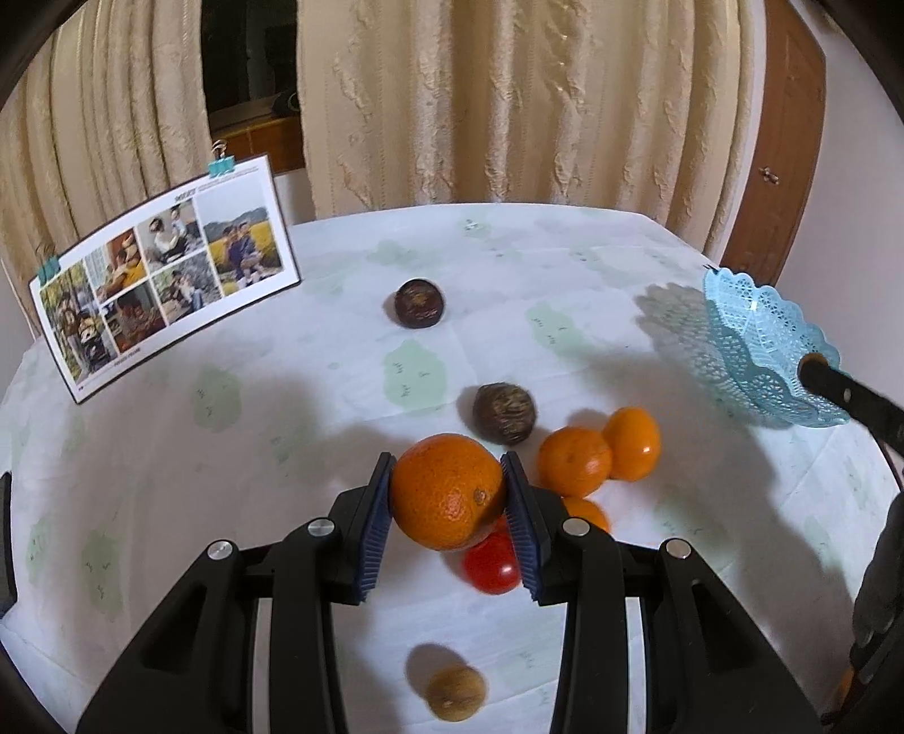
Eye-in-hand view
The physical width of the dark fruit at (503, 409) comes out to 3.6cm.
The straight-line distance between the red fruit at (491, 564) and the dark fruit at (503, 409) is 8.8cm.
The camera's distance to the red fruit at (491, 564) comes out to 12.9cm.
